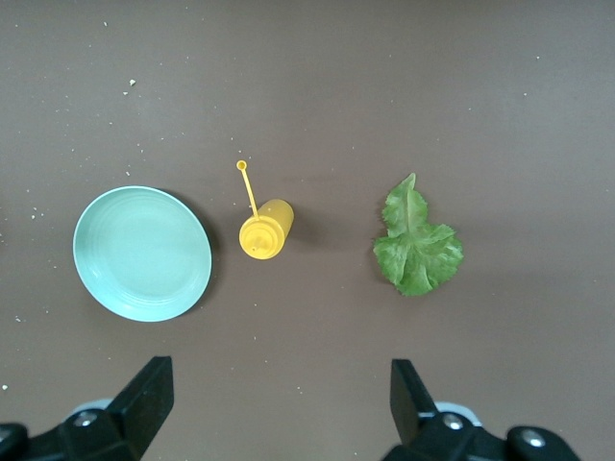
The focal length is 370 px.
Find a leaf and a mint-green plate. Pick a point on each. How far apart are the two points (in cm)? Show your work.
Leaf: at (419, 254), depth: about 52.3 cm
Mint-green plate: at (141, 250), depth: about 54.0 cm
Gap across the image: about 39.9 cm
Depth gap = 54.0 - 52.3 = 1.7 cm
Distance = sqrt(gap across the image^2 + depth gap^2) = sqrt(39.9^2 + 1.7^2) = 39.9 cm
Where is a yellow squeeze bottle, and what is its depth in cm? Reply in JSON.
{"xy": [263, 234], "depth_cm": 37.6}
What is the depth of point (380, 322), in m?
0.558
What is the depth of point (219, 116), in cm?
50.3
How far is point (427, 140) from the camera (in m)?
0.501
